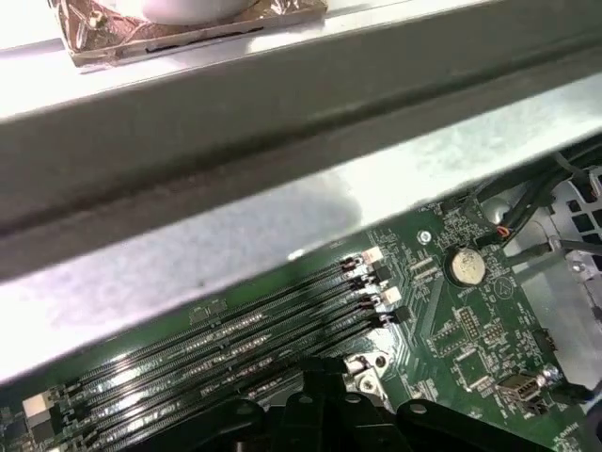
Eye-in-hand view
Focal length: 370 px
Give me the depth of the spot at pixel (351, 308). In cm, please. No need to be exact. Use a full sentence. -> The spot at pixel (351, 308) sits 19 cm from the camera.
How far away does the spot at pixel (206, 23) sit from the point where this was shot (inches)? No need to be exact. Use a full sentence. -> In camera coordinates, the spot at pixel (206, 23) has a depth of 9 in.
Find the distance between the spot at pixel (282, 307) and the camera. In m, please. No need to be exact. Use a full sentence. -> The spot at pixel (282, 307) sits 0.18 m from the camera.
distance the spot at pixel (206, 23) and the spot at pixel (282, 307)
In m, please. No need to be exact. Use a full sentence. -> The actual distance between the spot at pixel (206, 23) and the spot at pixel (282, 307) is close to 0.18 m.
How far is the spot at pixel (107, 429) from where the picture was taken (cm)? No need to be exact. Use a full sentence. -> The distance between the lens and the spot at pixel (107, 429) is 15 cm.
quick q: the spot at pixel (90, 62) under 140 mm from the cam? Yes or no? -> No
